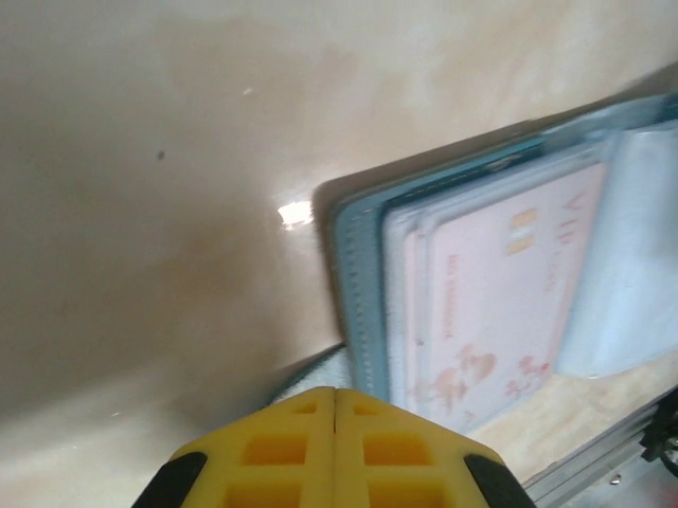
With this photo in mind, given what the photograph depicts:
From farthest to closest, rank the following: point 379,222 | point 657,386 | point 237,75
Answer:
point 657,386, point 379,222, point 237,75

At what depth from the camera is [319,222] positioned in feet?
0.284

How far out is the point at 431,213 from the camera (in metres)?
0.085

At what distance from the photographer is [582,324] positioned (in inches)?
5.45

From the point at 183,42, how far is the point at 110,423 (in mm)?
76

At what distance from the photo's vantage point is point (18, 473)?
3.26 inches

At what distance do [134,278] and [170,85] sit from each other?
0.112 ft

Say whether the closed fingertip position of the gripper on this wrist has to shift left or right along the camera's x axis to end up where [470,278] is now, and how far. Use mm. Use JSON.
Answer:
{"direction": "right", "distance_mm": 32}

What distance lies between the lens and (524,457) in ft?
0.690

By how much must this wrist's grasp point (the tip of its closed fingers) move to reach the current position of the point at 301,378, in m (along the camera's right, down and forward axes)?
(-0.009, -0.004, 0.011)

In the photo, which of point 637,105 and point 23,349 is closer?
point 23,349

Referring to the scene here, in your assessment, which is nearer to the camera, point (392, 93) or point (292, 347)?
point (392, 93)

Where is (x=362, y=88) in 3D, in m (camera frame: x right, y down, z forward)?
(0.006, -0.031, 0.077)

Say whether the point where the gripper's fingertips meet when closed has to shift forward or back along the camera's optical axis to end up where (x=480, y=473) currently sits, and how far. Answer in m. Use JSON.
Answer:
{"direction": "back", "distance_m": 0.034}

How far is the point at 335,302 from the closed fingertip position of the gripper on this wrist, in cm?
2.4

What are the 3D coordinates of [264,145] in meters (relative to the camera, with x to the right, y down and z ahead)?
(-0.012, -0.020, 0.074)

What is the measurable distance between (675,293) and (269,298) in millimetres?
145

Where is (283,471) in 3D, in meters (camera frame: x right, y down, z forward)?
(-0.007, 0.031, 0.061)

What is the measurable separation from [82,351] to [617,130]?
133mm

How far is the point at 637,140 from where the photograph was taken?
106mm

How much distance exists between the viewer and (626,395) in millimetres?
237

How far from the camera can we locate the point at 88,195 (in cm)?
6.5

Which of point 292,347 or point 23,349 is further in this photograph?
point 292,347

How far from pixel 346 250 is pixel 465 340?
46 millimetres

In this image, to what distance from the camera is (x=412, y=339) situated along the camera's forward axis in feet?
0.333

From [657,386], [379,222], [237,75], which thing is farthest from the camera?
[657,386]
